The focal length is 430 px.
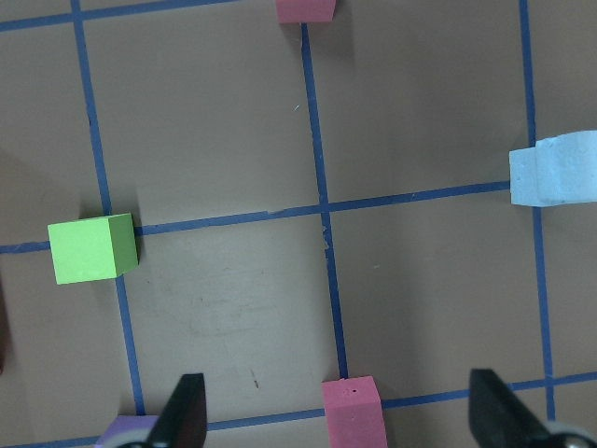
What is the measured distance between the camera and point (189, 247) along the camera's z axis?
1.601 ft

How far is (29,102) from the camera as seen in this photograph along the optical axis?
0.469 meters

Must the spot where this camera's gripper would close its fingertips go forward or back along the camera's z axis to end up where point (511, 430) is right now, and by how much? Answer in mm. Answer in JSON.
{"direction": "back", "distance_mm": 45}

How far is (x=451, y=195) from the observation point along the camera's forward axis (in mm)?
487

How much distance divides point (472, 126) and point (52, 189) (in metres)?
0.471

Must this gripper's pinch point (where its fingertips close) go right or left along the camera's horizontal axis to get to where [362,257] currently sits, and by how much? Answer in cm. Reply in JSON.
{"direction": "right", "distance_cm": 5.7}

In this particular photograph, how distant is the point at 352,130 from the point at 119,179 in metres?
0.263

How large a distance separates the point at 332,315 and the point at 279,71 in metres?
0.279

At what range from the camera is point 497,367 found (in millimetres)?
506

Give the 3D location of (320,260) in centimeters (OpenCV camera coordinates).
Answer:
(2.2, 4.0, 49.1)

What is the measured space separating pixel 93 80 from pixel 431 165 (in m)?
0.382

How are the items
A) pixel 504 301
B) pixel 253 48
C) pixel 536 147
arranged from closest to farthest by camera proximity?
pixel 536 147 → pixel 253 48 → pixel 504 301

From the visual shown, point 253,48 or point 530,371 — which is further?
point 530,371

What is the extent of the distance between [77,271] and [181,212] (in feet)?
0.393

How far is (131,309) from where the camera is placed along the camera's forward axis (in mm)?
494

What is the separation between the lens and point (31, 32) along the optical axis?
1.517ft

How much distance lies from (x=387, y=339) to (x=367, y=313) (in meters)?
0.039

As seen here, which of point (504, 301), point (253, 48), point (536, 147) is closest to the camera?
point (536, 147)

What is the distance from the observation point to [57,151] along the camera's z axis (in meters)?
0.475

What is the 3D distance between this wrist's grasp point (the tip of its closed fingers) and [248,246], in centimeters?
33.8

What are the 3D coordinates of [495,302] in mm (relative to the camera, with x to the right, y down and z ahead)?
(225, 89, 499)

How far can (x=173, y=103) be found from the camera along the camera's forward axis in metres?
0.473

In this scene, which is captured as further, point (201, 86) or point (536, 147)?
point (201, 86)

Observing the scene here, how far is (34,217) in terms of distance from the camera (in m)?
0.481

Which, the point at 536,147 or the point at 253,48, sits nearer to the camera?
the point at 536,147

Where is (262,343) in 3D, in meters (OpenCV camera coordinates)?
(-0.044, 0.136, 0.500)

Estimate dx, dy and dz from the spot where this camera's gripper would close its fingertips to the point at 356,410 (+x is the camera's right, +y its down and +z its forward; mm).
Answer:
(45, 134, 288)
